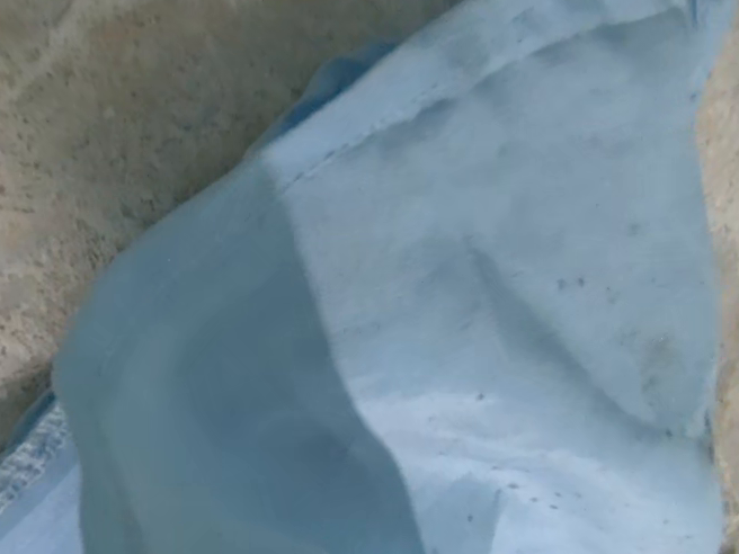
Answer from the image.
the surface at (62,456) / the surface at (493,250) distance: 3.7 in
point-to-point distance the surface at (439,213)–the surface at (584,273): 1.6 in
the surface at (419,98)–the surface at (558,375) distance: 2.5 in
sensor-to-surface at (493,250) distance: 6.4 in
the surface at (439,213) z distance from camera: 6.1 in
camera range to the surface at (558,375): 6.8 in
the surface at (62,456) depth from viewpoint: 5.2 in
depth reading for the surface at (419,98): 5.9 in
